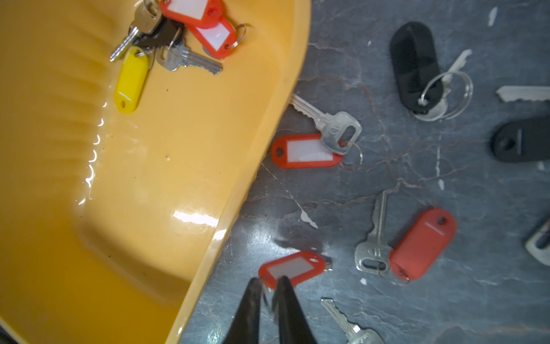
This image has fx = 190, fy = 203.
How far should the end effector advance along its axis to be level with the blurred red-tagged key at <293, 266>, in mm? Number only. 20
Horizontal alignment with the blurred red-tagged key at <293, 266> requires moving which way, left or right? right
